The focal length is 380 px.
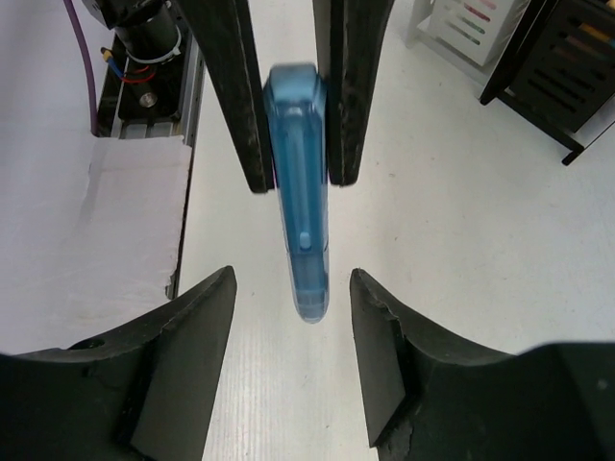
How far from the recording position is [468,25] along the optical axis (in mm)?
361

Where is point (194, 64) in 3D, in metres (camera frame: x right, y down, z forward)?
(-0.132, -0.200, 0.435)

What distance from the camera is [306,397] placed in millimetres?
305

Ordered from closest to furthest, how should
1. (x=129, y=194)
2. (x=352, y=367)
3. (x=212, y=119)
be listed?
1. (x=352, y=367)
2. (x=129, y=194)
3. (x=212, y=119)

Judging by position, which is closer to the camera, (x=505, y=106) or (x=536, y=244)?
(x=536, y=244)

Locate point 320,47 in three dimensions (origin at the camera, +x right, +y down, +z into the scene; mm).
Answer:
(3, -38, 75)

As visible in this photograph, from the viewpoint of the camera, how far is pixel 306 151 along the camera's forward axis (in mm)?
83

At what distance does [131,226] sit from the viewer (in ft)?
1.22

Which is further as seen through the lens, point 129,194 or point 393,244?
point 129,194

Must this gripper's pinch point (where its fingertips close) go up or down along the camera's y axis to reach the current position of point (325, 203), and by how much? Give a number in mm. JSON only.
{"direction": "up", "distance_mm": 25}

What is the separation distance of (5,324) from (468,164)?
46.7cm

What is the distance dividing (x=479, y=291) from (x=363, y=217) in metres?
0.12

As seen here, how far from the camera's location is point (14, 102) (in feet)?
1.46

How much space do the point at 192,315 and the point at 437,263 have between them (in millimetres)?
281

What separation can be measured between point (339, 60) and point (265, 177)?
0.03 metres

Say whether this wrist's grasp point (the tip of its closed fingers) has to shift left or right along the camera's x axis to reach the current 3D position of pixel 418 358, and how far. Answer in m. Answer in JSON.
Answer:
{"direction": "right", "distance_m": 0.026}

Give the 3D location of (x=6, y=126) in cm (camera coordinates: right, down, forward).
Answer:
(-35.2, -12.8, 43.4)

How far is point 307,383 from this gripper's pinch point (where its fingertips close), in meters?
0.19

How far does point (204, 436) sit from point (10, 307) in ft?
1.15

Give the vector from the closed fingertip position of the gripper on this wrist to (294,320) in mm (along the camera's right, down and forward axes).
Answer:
(-5, 57, 179)

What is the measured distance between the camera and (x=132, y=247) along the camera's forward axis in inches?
14.26

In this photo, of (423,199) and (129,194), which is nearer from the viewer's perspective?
(423,199)

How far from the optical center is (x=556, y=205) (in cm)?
34.8

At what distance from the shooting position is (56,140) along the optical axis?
420mm

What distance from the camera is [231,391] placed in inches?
12.22

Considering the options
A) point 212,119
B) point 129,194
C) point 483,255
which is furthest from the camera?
point 212,119

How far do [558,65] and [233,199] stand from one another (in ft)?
1.02
